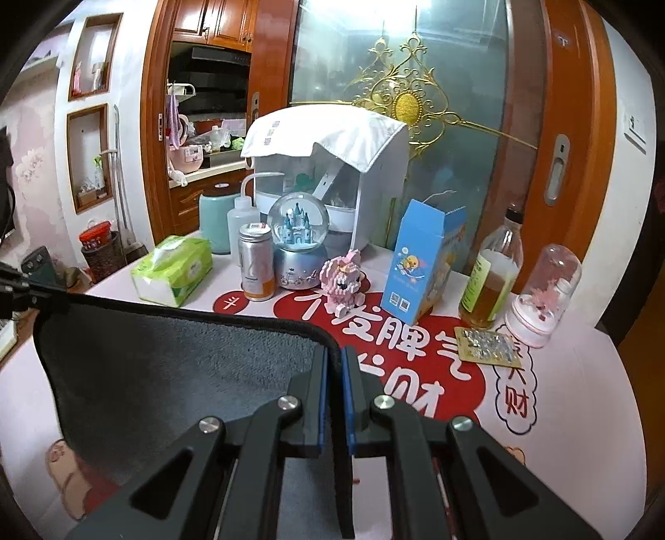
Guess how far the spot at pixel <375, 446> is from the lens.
Around 6.4 cm.
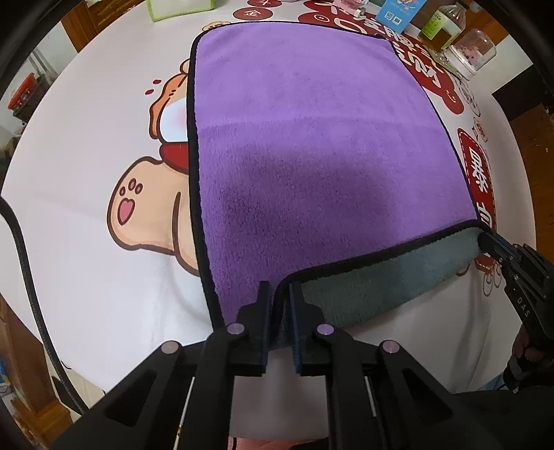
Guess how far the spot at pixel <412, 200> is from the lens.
Around 15.5 cm.
